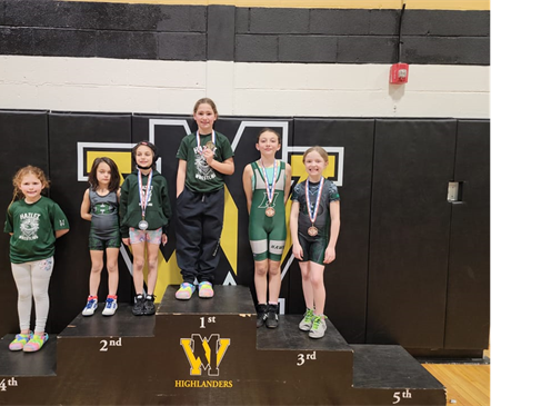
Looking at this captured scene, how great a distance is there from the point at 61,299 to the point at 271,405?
1.94 metres

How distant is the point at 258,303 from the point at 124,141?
5.73ft

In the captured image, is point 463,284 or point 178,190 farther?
point 463,284

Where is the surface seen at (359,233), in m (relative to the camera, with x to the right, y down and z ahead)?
(0.77, 0.26, 3.49)

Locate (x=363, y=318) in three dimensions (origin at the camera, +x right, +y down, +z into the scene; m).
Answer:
(0.82, 1.04, 3.58)

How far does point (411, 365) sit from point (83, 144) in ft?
10.5

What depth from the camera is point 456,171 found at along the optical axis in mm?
3609

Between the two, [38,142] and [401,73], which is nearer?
[38,142]

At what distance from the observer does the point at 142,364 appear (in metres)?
2.58

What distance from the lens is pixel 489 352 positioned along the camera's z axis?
3.92m

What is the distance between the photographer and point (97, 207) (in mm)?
2908

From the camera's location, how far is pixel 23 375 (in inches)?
96.5

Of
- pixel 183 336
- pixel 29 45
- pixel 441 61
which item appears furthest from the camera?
pixel 441 61

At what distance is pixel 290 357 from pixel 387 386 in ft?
2.40

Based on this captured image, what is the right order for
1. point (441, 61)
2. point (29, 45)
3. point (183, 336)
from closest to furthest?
point (183, 336), point (29, 45), point (441, 61)

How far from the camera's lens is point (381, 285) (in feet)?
11.7

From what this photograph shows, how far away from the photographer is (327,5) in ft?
11.5

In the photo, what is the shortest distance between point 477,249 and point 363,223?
3.51 ft

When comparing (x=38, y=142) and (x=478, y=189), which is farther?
(x=478, y=189)

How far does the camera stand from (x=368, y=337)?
11.8 feet

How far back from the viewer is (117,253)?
2.98m

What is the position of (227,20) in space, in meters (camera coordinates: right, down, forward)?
(-0.38, -1.61, 3.36)

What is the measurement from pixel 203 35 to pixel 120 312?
8.15 ft
